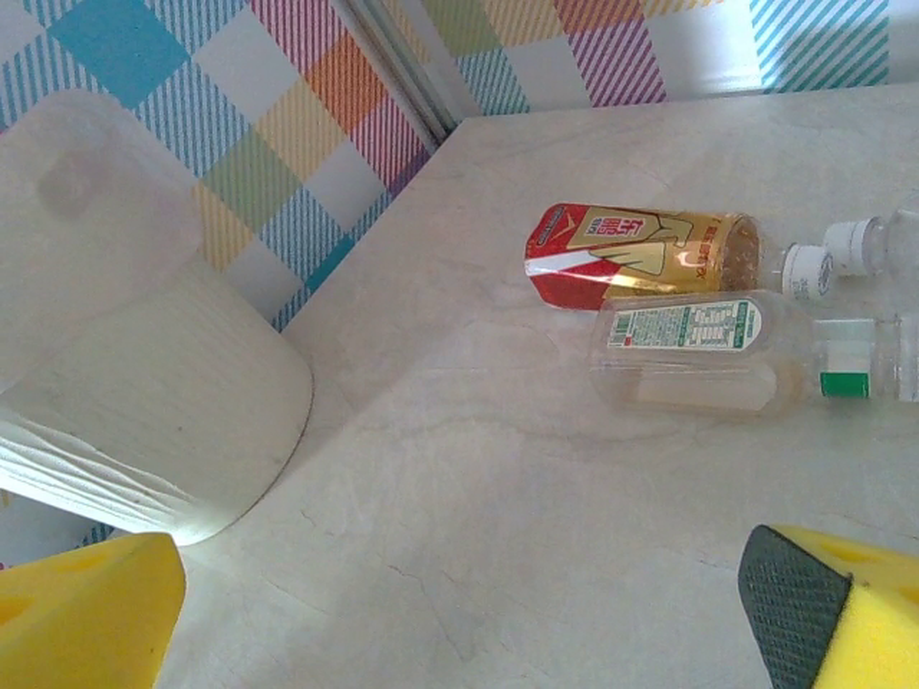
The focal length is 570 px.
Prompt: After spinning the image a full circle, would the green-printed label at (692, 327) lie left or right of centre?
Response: right

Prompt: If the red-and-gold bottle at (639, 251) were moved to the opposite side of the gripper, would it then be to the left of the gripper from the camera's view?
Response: yes

